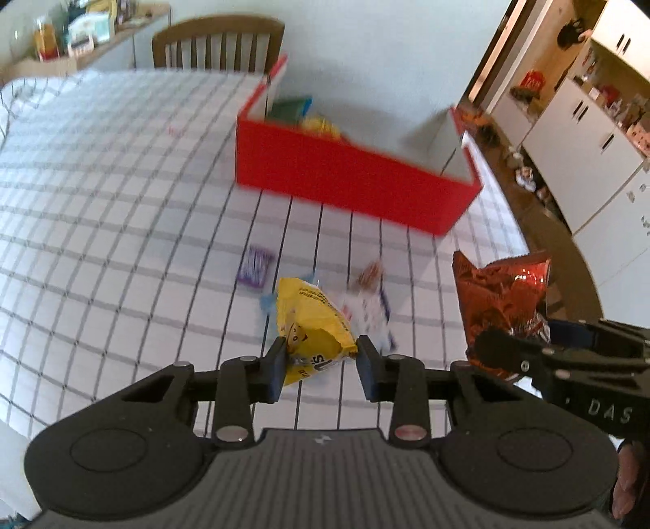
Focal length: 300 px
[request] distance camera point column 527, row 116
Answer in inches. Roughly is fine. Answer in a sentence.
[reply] The camera is separated from point column 527, row 116 by 74 in.
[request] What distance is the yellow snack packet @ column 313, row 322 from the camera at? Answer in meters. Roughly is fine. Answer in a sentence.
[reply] From where the picture was taken, the yellow snack packet @ column 313, row 322 is about 0.13 m away.
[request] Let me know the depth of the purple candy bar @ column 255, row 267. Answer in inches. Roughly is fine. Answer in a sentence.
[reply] Relative to the camera, the purple candy bar @ column 255, row 267 sits at a depth of 12 in.
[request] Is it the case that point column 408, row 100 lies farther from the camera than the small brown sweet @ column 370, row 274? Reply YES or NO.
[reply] YES
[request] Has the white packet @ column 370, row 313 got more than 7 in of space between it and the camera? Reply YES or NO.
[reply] YES
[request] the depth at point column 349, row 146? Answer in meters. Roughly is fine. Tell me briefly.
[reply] The depth of point column 349, row 146 is 0.28 m.
